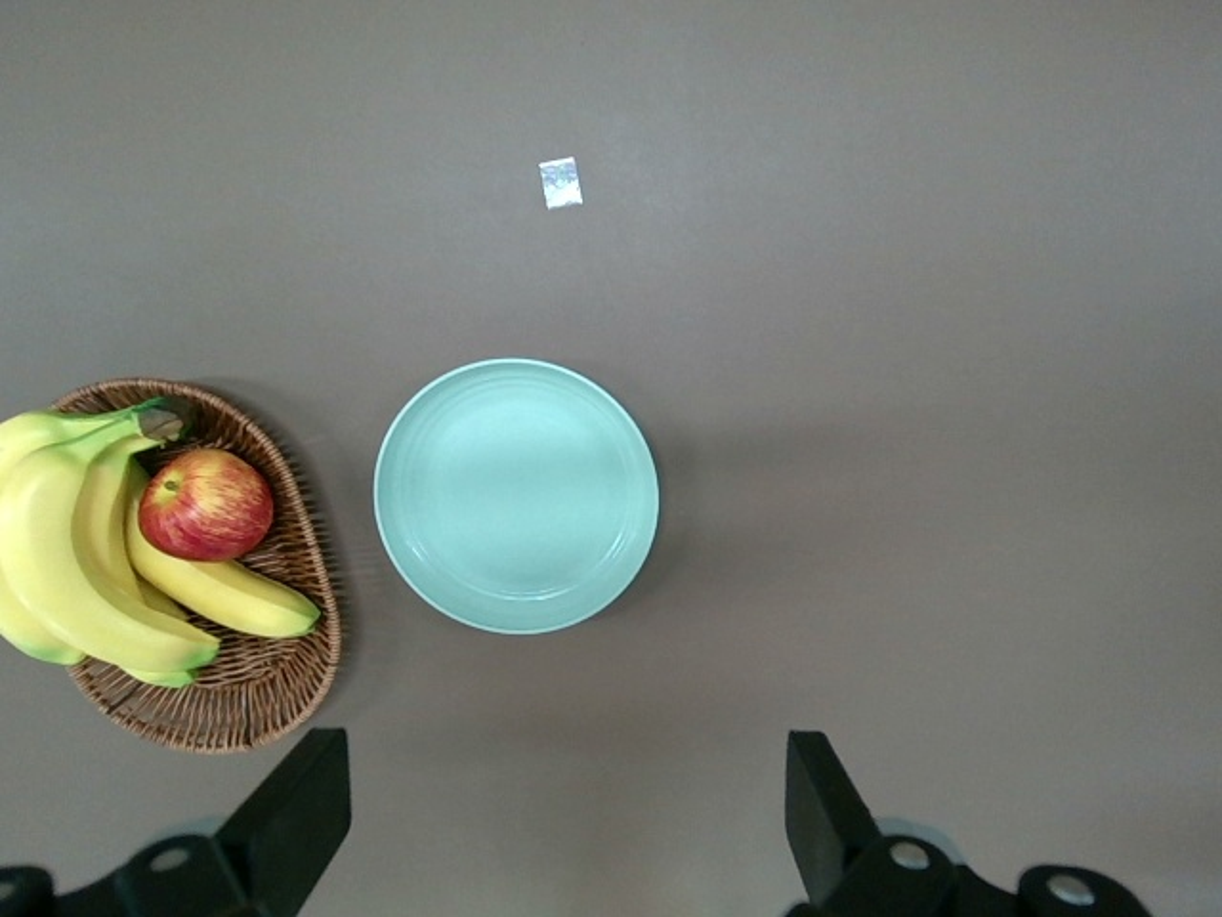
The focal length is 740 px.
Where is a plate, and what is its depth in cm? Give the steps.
Location: (518, 493)
Opposite edges: (375, 496), (659, 496)
Apparent size = 659 - 375 = 284 px
Actual size: about 19.8 cm
Depth = focal length * actual size / apparent size = 740 * 19.8 / 284 = 51.6 cm
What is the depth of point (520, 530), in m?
0.54
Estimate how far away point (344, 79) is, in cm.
47.7
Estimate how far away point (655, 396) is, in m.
0.52
